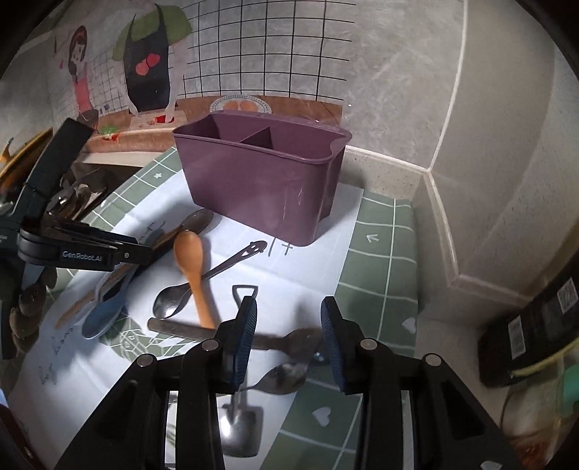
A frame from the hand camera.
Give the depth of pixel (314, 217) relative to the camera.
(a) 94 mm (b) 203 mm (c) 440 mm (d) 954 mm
b
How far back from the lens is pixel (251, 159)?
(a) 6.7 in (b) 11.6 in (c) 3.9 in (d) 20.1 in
a
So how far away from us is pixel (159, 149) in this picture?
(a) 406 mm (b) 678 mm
a
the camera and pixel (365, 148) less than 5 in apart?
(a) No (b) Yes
a
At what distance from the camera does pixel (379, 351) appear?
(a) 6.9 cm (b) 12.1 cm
a
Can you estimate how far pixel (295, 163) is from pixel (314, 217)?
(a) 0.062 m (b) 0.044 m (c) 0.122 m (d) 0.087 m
a
